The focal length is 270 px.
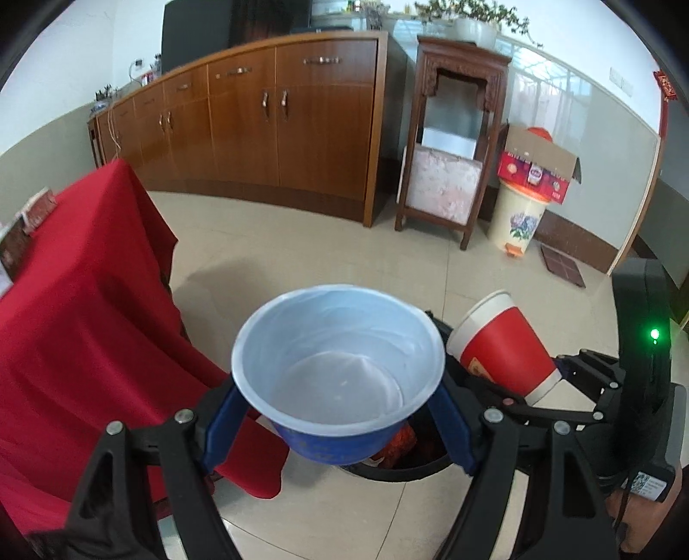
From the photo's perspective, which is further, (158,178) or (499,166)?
(158,178)

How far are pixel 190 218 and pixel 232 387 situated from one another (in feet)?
4.122

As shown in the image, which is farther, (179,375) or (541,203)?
(541,203)

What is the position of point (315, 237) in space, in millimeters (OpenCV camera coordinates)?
(-82, -214, 963)

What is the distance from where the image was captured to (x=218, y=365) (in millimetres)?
561

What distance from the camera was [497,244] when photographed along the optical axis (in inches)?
39.49

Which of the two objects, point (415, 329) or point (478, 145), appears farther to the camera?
point (478, 145)

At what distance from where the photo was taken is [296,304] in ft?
0.405

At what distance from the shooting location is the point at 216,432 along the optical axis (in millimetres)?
67

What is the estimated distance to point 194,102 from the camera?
0.866m

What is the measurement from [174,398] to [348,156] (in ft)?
3.040

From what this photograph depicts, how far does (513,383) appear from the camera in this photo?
138 mm

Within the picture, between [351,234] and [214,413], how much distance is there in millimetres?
954

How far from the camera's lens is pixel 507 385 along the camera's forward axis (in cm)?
14.0

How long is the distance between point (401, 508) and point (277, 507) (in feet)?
0.737

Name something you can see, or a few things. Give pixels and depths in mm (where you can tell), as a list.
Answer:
- black trash bin (414, 468)
- cream pedal bin (519, 220): 861 mm
- blue cup (338, 371): 130 mm
- red tablecloth (78, 328)
- open cardboard box (538, 168): 691 mm
- carved wooden stand (452, 142): 846 mm

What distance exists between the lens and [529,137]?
24.89 inches

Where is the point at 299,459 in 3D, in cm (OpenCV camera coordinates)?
(-7.0, 31.1, 42.3)
